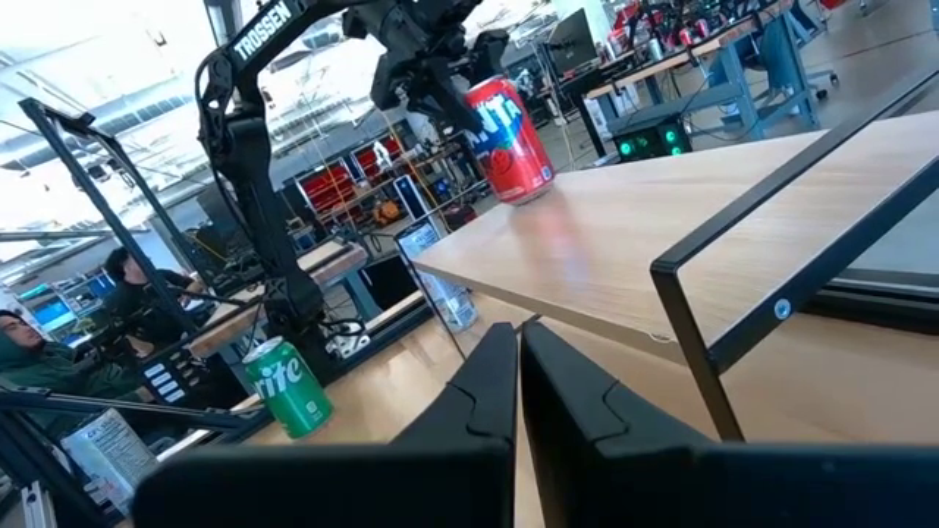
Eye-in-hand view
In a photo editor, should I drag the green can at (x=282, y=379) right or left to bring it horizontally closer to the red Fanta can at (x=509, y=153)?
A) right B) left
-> A) right
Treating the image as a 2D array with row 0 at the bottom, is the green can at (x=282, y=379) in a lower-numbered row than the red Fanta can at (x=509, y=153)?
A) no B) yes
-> B) yes
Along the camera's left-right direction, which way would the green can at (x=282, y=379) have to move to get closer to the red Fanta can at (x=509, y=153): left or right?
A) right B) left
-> A) right
